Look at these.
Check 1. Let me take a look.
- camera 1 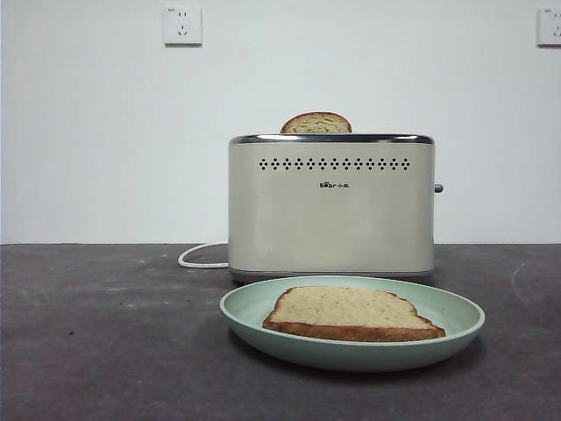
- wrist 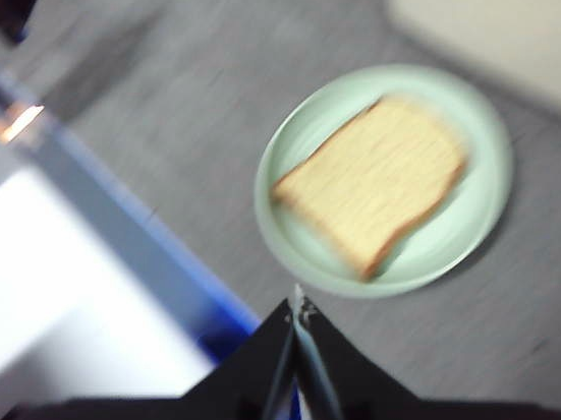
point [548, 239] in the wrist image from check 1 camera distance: 34.6 centimeters
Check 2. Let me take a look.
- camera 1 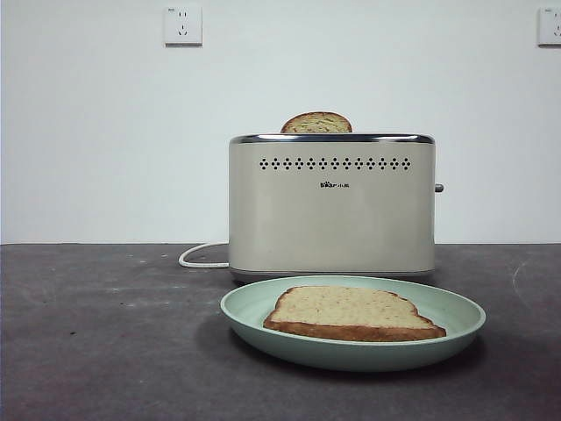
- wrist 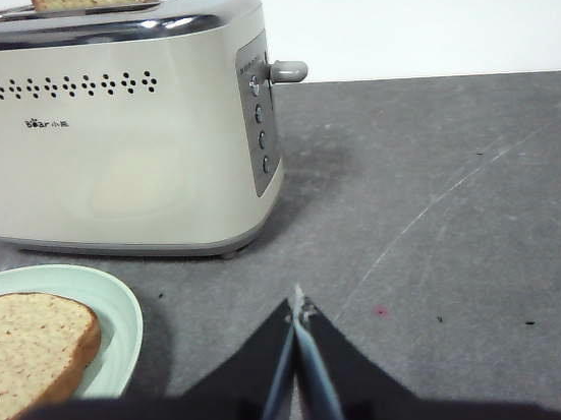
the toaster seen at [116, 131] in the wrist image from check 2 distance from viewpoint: 30.9 centimeters
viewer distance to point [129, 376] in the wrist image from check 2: 24.8 centimeters
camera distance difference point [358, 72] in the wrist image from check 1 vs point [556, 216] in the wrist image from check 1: 10.4 centimeters
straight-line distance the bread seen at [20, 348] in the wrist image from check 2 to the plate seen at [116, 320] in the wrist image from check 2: 5.5 centimeters
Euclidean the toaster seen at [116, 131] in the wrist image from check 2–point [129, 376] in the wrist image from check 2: 15.6 centimeters
